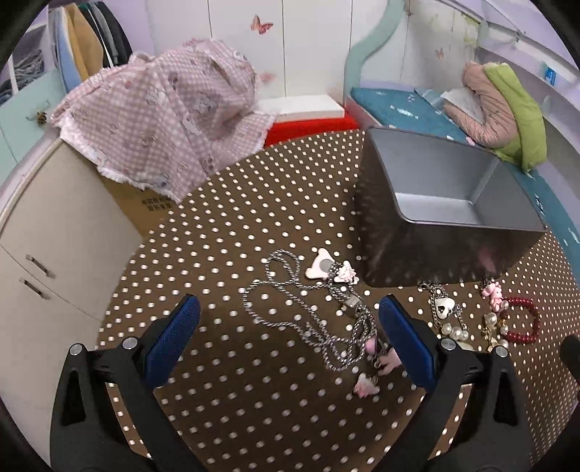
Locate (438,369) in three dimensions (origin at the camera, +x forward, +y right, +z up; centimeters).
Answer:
(5.4, 5.1, -4.7)

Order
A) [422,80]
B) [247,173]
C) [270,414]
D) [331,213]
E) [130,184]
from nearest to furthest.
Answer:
1. [270,414]
2. [331,213]
3. [247,173]
4. [130,184]
5. [422,80]

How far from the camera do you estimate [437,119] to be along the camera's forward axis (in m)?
0.93

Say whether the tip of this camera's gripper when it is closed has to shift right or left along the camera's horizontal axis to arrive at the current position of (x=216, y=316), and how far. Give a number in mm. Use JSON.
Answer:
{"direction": "left", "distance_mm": 47}

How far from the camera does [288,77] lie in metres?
1.09

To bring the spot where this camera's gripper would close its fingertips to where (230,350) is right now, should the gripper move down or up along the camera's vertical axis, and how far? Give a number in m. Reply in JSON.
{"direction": "down", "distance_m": 0.036}

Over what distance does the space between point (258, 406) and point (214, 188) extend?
18.7 centimetres

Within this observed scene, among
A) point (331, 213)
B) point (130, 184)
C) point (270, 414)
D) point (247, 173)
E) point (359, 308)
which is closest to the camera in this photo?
point (270, 414)

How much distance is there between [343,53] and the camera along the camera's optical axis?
980 millimetres

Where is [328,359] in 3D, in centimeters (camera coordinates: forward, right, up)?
(11.3, 2.2, -7.3)

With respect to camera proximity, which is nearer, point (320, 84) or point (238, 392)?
point (238, 392)

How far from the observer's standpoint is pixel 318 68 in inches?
41.84

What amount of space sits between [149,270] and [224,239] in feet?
0.23

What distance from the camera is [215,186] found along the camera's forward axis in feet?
0.68

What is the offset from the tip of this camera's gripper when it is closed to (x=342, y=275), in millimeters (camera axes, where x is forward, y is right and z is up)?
(7, 33, 8)

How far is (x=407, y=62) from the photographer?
99.8 cm

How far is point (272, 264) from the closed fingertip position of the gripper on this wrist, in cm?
3.0

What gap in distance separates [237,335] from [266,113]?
112.1 cm

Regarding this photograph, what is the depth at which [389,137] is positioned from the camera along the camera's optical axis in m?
0.14

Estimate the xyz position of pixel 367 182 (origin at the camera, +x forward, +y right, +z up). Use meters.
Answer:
(0.145, 0.053, 0.035)

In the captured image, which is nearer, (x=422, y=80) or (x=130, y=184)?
(x=130, y=184)

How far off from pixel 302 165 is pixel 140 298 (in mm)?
193

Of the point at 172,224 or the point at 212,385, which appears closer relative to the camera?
the point at 212,385

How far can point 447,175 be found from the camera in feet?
0.54

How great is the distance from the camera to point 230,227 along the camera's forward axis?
0.578ft

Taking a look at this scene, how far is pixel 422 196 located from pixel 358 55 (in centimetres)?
133.4

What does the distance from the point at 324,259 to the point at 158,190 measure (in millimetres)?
751
